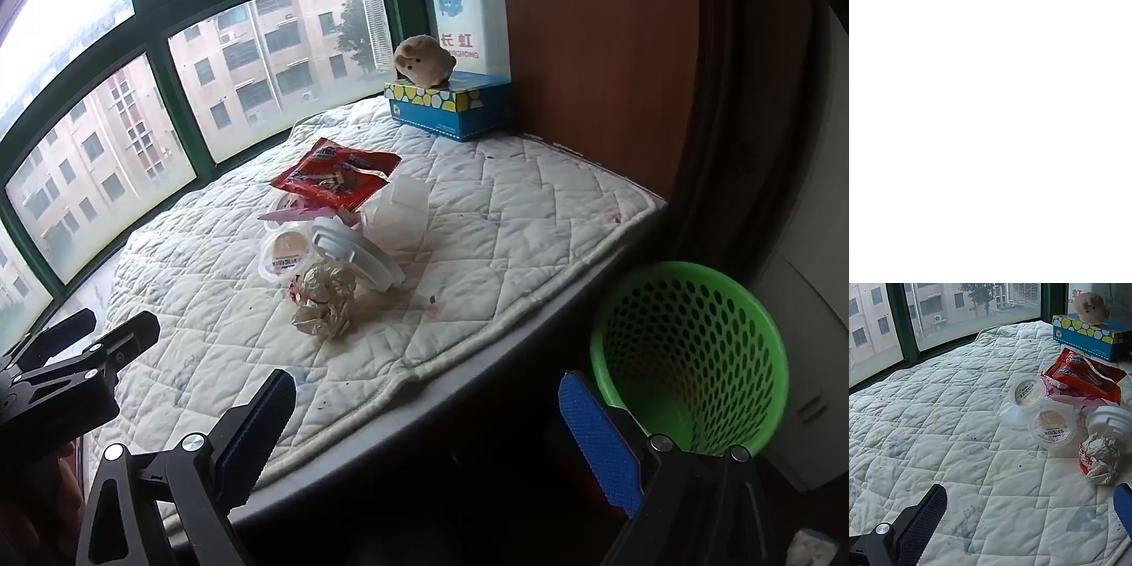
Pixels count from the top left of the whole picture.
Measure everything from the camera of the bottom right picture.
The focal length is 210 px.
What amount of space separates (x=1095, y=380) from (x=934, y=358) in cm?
54.2

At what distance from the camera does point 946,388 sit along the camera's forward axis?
1.602ft

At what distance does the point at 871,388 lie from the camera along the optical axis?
0.571 m

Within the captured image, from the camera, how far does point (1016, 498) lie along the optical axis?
0.252m

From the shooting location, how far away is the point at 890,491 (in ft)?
0.942

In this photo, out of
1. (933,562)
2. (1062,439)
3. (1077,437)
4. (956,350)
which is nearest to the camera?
(933,562)

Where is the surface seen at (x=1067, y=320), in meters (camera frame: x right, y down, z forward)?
(0.214, -0.310, 0.521)

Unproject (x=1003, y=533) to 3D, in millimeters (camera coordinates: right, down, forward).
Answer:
(11, 128, 218)

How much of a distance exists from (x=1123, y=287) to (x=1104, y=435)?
4.058ft

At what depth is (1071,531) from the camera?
0.662ft

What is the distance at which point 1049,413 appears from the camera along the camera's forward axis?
0.305 metres

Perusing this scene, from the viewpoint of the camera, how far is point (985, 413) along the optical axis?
0.394 metres

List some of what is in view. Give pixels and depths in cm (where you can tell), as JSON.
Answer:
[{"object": "red snack wrapper", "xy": [1085, 376], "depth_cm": 27.5}, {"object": "white plastic lid", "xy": [1120, 424], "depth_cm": 21.3}, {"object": "crumpled paper ball", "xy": [1098, 459], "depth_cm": 22.8}, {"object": "plush toy", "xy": [1090, 307], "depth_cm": 40.7}, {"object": "pink wrapper", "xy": [1070, 394]}, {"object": "blue tissue box", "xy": [1092, 340], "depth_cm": 48.1}]

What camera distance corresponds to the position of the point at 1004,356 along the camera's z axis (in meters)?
0.573

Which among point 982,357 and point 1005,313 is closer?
point 982,357

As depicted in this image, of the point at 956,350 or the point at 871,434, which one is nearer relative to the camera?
the point at 871,434

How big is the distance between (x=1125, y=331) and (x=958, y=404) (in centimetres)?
47.8

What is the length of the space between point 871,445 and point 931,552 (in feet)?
0.859
